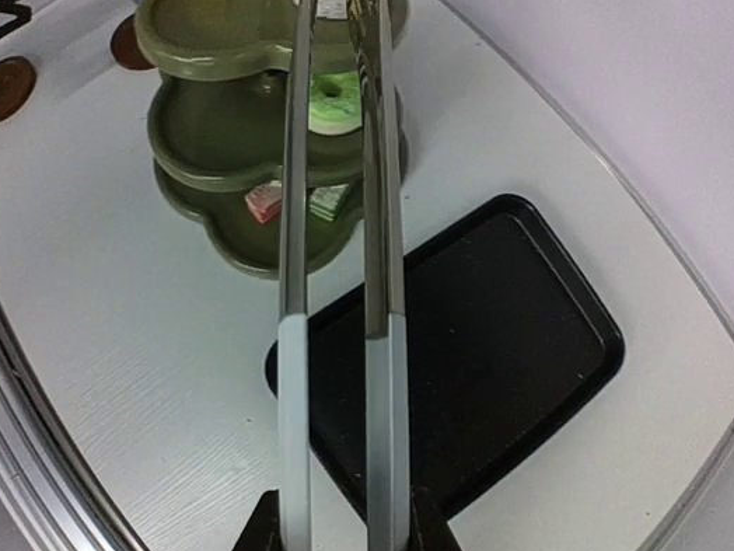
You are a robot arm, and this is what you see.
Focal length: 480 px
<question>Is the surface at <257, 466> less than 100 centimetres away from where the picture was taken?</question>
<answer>yep</answer>
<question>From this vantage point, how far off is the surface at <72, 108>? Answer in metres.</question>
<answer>0.513 metres</answer>
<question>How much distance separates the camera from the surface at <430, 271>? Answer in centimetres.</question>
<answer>51.0 centimetres</answer>
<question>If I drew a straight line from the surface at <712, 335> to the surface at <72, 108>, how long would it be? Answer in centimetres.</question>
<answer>89.4 centimetres</answer>
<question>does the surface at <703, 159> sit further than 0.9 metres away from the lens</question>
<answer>nope</answer>
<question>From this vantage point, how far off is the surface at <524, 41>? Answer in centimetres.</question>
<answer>56.4 centimetres</answer>
